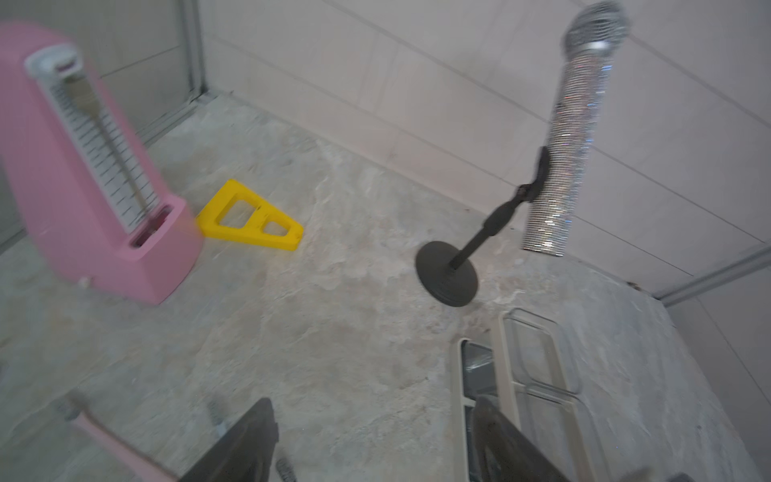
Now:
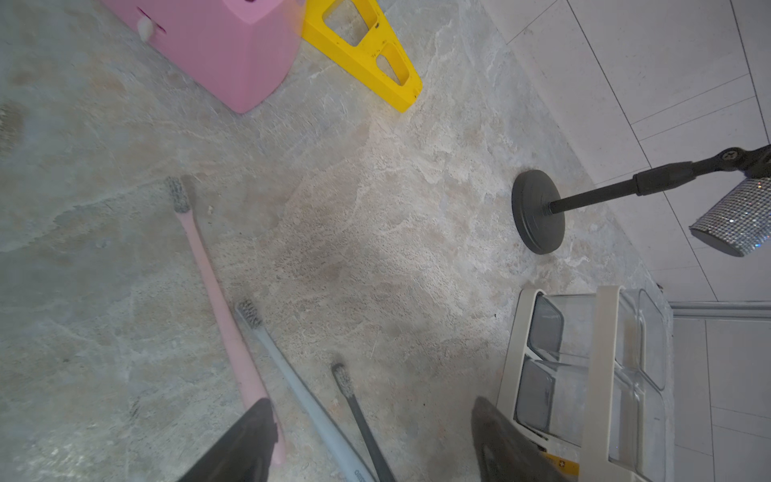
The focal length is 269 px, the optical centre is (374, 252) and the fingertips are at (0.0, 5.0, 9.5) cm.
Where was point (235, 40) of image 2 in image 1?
[132, 271]
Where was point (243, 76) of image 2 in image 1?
[149, 283]
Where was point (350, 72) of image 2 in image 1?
[246, 242]
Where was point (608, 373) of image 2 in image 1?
[510, 394]
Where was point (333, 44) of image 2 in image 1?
[225, 233]
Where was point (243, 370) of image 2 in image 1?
out of view
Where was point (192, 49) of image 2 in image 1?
[115, 281]
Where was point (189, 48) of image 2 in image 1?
[113, 281]
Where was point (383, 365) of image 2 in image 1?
[307, 465]
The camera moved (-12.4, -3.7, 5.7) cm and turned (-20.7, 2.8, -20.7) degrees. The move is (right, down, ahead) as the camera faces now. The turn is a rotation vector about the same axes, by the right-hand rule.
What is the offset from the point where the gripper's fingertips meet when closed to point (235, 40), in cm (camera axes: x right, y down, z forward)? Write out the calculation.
Match in image 1: (132, 271)
Lens distortion: small
Without the rotation = (132, 271) rotated by (20.7, -2.8, 20.7) degrees = (108, 65)
Parallax in x = 108 − 235 = -127 px
Pixels from centre = 108 − 374 = -266 px
Depth = (focal length × move right − pixels from centre × move ahead) ÷ parallax = (269 × (-12.4) − (-266) × 5.7) ÷ (-127) = (-3335.6 − (-1516.2)) ÷ (-127) = -1819.4 ÷ (-127) = 14.3 cm
Right of the camera ≈ -7.4 cm
Down from the camera ≈ -10.6 cm
Offset = (right, down, depth) − fingertips = (-7.4, -10.6, 14.3) − (0.0, 5.0, 9.5) = (-7.4, -15.6, 4.8) cm
If I closed now, would that point be between the fingertips? no
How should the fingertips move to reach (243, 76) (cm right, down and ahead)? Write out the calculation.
Match in image 1: (149, 283)
Lens distortion: small
Without the rotation = (149, 283) rotated by (20.7, -2.8, 20.7) degrees = (128, 89)
Parallax in x = 128 − 243 = -115 px
Pixels from centre = 128 − 374 = -246 px
Depth = (focal length × move right − pixels from centre × move ahead) ÷ parallax = (269 × (-12.4) − (-246) × 5.7) ÷ (-115) = (-3335.6 − (-1402.2)) ÷ (-115) = -1933.4 ÷ (-115) = 16.8 cm
Right of the camera ≈ -8.2 cm
Down from the camera ≈ -10.3 cm
Offset = (right, down, depth) − fingertips = (-8.2, -10.3, 16.8) − (0.0, 5.0, 9.5) = (-8.2, -15.3, 7.3) cm
If I closed now, would that point be between the fingertips? no
